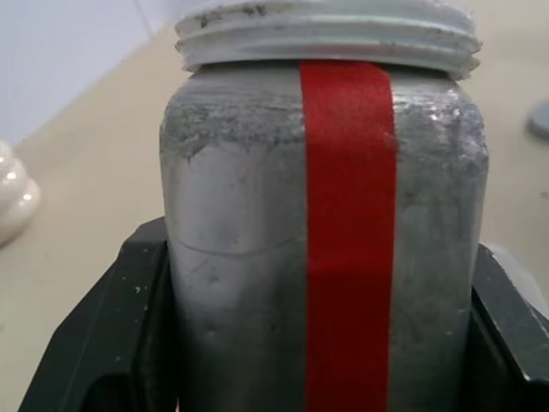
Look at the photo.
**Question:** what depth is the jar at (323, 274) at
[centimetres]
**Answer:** 5.9

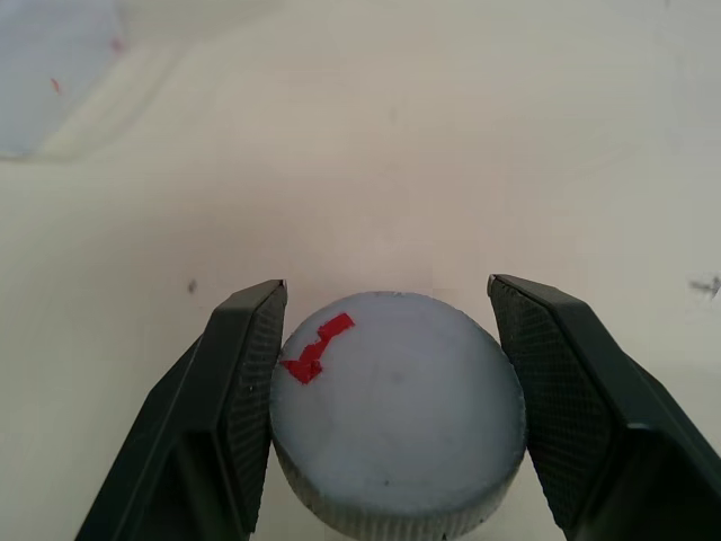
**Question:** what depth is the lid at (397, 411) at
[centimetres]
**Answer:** 7.3

